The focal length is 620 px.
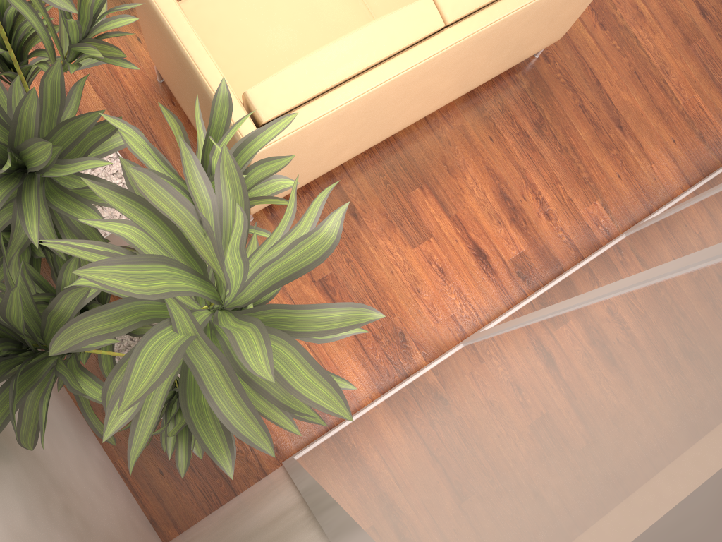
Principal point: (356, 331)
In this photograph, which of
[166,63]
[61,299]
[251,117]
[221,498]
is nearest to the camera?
[61,299]

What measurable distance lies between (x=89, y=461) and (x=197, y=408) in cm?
153

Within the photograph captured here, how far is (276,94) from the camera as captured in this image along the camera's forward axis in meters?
2.14

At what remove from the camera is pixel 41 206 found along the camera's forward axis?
1544 millimetres

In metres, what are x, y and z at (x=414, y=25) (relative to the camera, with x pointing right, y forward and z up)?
(0.21, 2.26, 1.11)

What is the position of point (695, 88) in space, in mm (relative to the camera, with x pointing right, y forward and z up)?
(1859, 3410, 1330)

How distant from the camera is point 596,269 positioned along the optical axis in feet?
8.02

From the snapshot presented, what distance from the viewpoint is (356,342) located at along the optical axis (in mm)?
2914

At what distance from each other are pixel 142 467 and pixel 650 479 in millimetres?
2465

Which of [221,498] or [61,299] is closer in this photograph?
[61,299]

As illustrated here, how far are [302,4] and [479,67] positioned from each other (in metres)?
0.80

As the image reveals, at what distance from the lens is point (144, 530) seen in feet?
8.26

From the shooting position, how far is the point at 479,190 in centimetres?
312

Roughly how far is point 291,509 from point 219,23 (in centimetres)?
202

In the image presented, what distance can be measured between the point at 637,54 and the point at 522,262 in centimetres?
138

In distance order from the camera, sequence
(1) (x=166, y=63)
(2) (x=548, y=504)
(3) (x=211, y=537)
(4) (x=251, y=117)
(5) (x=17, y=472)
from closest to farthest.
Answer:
(2) (x=548, y=504) → (5) (x=17, y=472) → (3) (x=211, y=537) → (4) (x=251, y=117) → (1) (x=166, y=63)

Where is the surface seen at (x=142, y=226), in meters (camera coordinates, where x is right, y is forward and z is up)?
(-0.34, 0.98, 0.16)

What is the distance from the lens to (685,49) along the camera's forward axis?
3.44 metres

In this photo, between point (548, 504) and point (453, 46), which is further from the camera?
point (453, 46)

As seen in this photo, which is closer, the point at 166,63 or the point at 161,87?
the point at 166,63

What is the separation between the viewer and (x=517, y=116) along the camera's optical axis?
3209 millimetres

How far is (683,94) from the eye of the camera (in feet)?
11.1

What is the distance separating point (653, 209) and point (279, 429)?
88.2 inches
